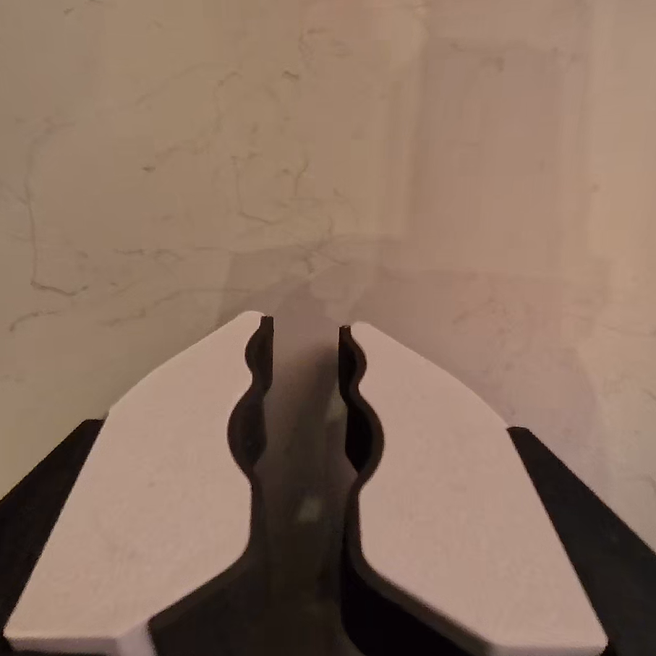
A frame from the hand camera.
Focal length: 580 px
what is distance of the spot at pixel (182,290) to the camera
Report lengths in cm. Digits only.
15.5
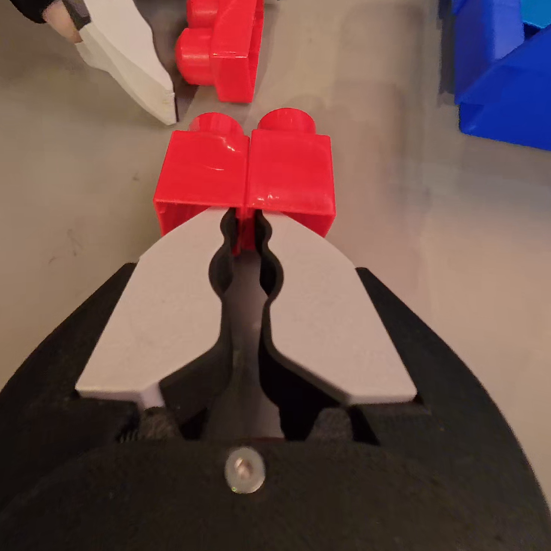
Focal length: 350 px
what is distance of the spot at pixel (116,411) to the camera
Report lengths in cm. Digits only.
6.3
